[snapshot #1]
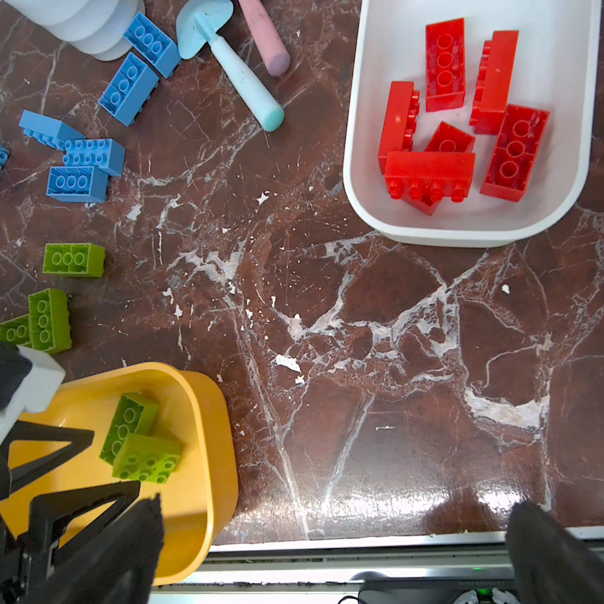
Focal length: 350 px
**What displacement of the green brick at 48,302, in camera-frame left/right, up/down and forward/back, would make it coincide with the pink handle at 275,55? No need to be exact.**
Right 261 millimetres, up 224 millimetres and back 52 millimetres.

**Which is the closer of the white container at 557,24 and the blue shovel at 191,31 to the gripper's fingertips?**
The white container.

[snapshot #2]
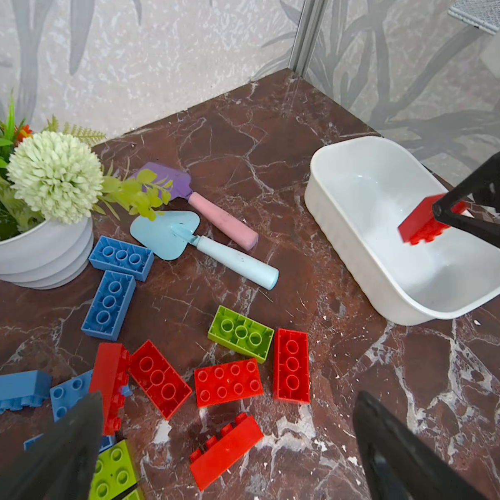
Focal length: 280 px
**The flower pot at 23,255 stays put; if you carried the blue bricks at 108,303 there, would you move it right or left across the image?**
Left.

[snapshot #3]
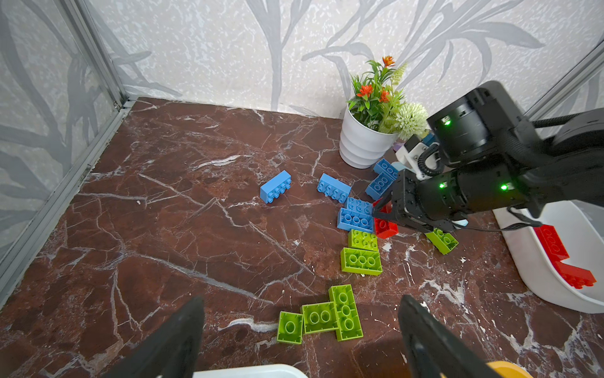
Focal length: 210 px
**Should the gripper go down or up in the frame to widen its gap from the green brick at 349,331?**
Up.

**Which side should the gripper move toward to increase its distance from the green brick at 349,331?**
Left.

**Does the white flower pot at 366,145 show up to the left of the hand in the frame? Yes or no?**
No.

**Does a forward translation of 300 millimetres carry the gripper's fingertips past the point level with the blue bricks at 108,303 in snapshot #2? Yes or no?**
Yes.

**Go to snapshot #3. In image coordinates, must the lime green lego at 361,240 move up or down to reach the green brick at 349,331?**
Down.

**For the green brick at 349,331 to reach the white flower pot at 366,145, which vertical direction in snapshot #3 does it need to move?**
Up.

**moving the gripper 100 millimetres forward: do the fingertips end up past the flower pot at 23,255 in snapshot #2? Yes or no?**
No.

